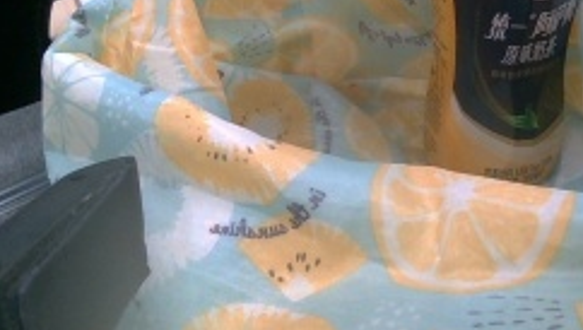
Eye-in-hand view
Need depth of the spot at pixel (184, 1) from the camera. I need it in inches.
Along the camera's viewing axis, the spot at pixel (184, 1) is 7.0 in out.
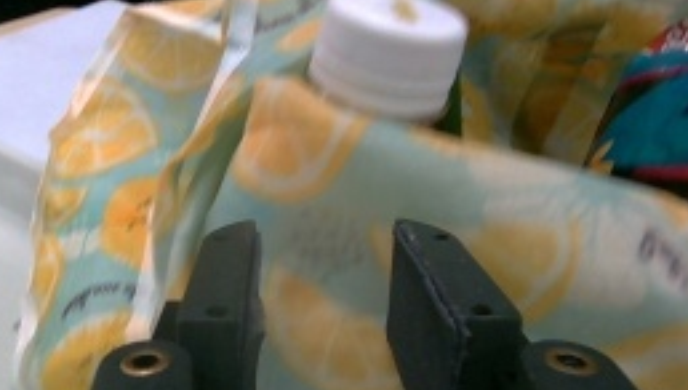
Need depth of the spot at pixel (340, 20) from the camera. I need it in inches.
Along the camera's viewing axis, the spot at pixel (340, 20) is 4.8 in out.
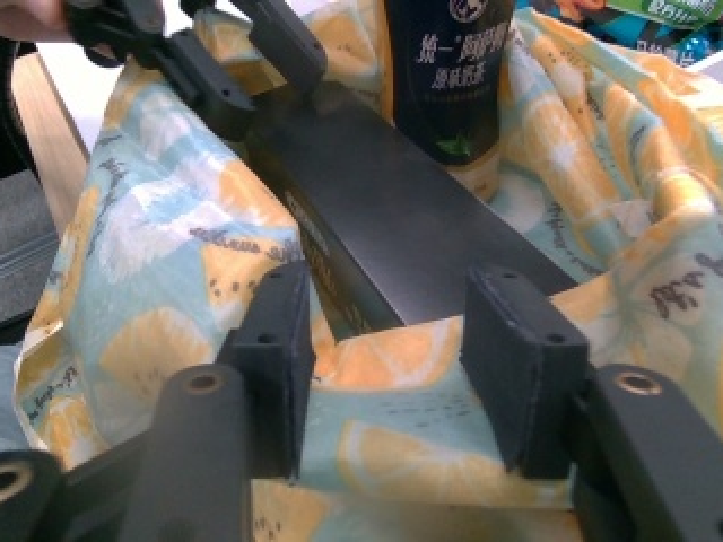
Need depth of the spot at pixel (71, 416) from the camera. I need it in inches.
Along the camera's viewing axis, the spot at pixel (71, 416) is 5.2 in out.
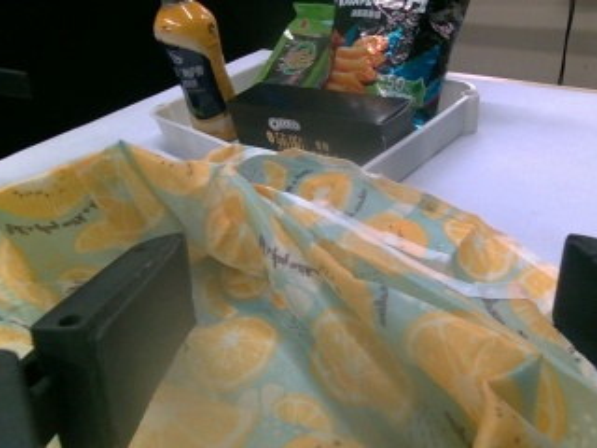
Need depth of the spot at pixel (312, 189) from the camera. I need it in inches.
Along the camera's viewing axis, the spot at pixel (312, 189) is 10.6 in out.
